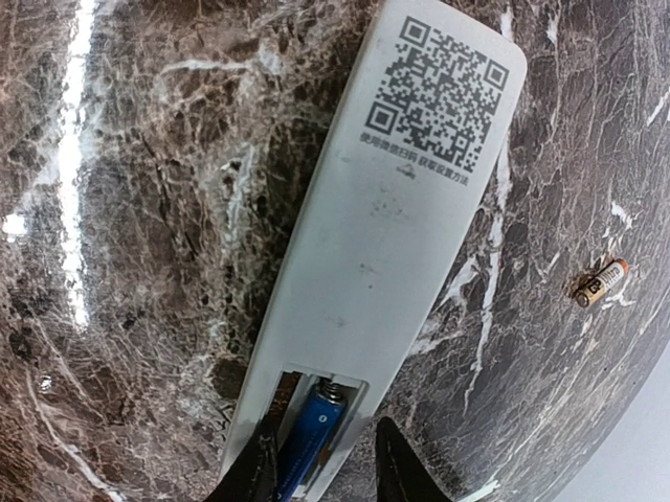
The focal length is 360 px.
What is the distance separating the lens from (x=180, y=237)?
0.269ft

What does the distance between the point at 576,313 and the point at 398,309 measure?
150 mm

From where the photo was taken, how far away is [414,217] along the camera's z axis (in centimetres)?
7.3

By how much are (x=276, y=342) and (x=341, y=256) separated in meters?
0.025

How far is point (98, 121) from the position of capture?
2.56 inches

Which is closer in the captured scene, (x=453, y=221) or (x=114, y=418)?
(x=453, y=221)

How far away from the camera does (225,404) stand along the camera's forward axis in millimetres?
107

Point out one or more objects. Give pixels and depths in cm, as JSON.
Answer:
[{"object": "face-down remote control", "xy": [419, 209], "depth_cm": 7.2}]

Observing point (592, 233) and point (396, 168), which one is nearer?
point (396, 168)

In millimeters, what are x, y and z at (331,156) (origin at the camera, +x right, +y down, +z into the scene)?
(1, -18, 67)

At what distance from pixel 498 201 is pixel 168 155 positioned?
0.101 metres

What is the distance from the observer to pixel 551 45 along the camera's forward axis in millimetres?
94

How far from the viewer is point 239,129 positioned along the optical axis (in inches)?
3.03

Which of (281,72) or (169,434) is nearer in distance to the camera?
(281,72)

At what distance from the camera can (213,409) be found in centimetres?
10.6

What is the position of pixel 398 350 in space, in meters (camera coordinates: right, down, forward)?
(0.018, 0.024, 0.084)

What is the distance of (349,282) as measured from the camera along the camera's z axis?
0.076 meters
